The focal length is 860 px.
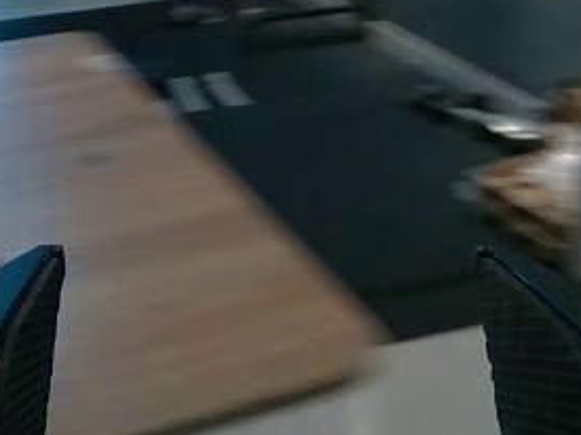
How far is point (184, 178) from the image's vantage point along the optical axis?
0.60m

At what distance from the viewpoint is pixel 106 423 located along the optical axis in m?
0.38

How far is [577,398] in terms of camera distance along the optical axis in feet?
0.28

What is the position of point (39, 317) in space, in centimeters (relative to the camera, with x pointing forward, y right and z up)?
(9.1, -2.7, -1.1)

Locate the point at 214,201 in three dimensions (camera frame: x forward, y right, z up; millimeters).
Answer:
(572, -52, 11)

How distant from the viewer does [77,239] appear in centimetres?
52.5

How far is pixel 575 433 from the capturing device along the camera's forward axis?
0.09m

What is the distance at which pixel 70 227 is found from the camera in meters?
0.54

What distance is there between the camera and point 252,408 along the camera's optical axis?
15.53 inches

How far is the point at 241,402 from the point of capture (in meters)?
0.39

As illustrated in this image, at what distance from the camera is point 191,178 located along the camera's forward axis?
1.986 feet
